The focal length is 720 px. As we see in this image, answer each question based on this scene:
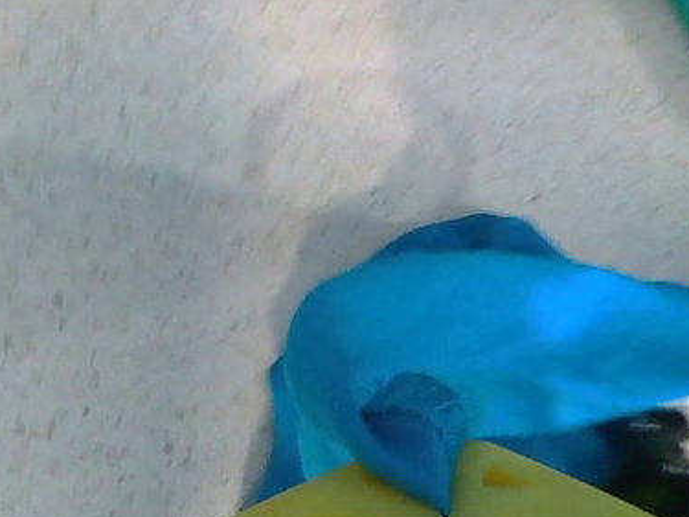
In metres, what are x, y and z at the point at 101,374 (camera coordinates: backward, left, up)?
(-0.340, 0.108, -0.051)

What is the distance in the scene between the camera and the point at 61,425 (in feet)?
1.082

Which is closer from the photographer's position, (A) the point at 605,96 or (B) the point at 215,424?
(B) the point at 215,424

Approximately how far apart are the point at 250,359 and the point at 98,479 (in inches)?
3.24

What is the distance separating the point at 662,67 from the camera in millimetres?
514

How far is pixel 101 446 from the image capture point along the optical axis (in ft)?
1.086

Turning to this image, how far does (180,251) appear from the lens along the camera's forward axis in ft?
1.207

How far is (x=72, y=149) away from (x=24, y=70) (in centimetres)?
4.9

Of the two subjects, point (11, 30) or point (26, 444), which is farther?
point (11, 30)

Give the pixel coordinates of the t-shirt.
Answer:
(546, 339)

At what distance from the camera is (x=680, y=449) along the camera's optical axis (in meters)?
0.248

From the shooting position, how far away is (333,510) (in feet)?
0.240

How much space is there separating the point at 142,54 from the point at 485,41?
22.0 centimetres

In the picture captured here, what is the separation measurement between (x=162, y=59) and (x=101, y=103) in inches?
1.66

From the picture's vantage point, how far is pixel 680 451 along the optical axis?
24.8cm

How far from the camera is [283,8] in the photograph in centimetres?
43.2

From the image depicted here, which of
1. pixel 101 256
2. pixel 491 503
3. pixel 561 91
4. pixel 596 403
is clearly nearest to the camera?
pixel 491 503

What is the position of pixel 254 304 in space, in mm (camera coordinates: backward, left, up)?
(-370, 44, -23)
